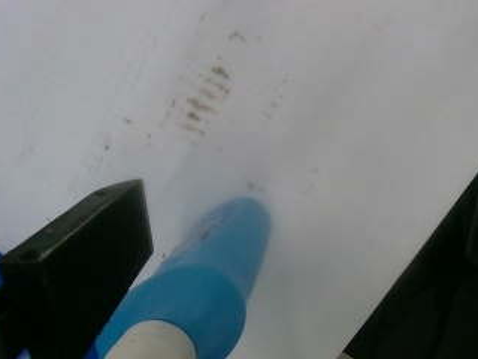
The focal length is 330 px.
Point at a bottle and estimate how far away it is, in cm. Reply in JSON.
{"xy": [178, 316], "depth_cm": 12.9}
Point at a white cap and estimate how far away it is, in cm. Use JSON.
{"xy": [154, 340], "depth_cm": 11.5}
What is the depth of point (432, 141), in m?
0.28
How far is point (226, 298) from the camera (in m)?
0.15
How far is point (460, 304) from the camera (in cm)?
43.2
